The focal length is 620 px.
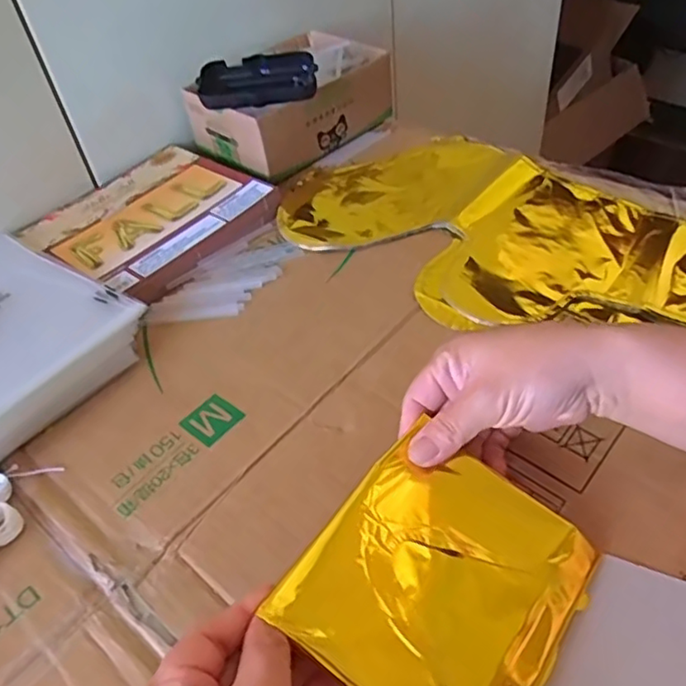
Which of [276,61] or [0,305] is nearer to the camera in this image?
[0,305]

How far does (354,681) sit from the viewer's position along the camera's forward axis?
0.268m

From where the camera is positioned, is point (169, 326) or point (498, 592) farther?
point (169, 326)

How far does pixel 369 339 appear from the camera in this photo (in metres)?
0.458

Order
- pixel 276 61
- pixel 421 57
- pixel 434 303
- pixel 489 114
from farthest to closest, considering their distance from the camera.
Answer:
1. pixel 489 114
2. pixel 421 57
3. pixel 276 61
4. pixel 434 303

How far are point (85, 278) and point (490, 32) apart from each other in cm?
104.7

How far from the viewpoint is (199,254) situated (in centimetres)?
54.5

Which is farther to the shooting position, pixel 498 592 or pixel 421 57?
pixel 421 57

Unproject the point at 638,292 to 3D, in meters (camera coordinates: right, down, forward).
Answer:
(0.217, -0.037, 0.457)

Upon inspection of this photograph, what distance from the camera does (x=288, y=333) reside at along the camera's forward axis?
0.470m

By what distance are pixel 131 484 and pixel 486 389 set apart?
0.229 m

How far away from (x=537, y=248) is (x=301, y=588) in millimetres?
343

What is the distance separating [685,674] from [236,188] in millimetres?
503

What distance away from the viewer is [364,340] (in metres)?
0.458

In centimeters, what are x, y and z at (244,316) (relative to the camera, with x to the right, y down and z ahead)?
(-7.8, -2.0, 48.9)

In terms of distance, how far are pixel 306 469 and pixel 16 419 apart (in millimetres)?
205

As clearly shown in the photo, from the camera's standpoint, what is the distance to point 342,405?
417 millimetres

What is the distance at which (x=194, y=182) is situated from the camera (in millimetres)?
613

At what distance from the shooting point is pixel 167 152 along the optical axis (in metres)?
0.666

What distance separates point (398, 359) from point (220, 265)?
19.3cm

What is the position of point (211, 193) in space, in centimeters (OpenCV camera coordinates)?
(-12.5, -14.2, 59.3)

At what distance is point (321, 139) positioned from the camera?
2.087 ft

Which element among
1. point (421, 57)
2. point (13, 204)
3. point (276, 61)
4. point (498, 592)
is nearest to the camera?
point (498, 592)
